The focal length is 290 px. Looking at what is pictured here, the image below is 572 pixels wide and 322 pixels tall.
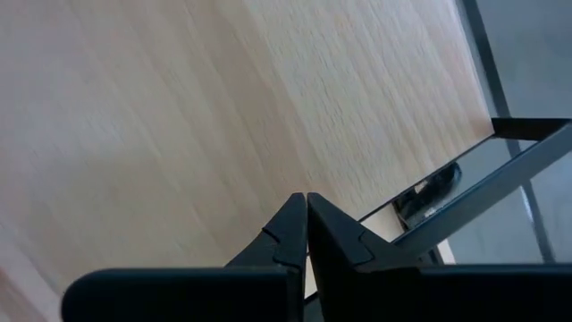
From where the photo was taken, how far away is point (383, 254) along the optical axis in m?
0.06

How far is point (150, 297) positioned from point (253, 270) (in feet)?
0.04

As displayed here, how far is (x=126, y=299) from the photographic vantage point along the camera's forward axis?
0.04 m

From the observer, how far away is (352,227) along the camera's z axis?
3.05 inches

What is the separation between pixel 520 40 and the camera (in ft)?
4.38

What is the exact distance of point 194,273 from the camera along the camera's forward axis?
0.04 meters

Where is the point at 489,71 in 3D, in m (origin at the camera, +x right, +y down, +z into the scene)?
(0.933, -0.404, 1.311)

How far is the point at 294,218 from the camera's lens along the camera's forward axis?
8.3 centimetres

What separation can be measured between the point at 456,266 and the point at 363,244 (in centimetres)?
3.3

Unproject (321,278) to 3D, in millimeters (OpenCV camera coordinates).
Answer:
(12, 38, 92)

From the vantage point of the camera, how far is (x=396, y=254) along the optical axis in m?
0.06

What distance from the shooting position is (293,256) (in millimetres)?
63

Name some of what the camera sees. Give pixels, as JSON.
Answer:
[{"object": "black frame leg", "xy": [483, 193]}]
